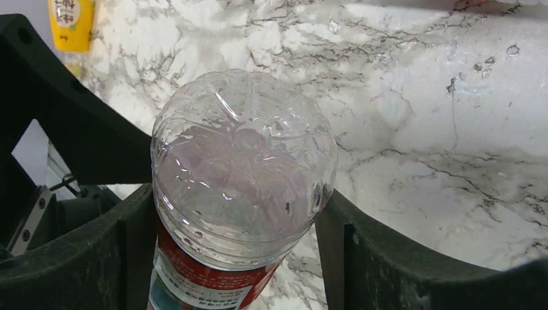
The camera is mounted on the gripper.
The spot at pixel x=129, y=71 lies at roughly 51 cm from the camera.
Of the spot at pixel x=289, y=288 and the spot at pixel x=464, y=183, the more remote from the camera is the spot at pixel x=289, y=288.
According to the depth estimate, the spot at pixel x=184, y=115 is 12 cm from the camera.
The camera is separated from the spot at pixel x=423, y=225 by 25 cm.
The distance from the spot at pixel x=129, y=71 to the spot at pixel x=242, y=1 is 24 cm.
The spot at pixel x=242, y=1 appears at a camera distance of 35 cm.
